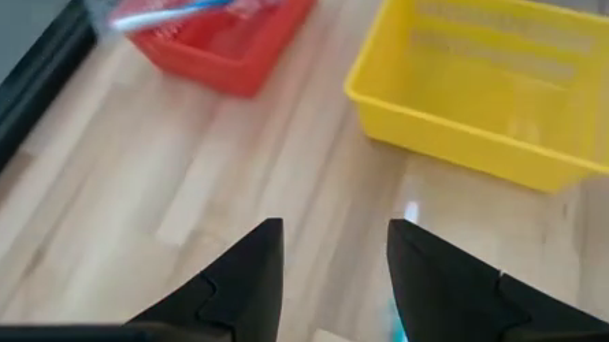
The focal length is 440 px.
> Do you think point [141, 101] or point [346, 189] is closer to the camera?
point [346, 189]
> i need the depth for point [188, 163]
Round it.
31 cm
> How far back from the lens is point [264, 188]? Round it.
30 cm
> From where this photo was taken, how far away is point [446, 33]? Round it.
32 cm
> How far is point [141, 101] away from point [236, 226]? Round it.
13 cm
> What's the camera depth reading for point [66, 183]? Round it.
31 cm
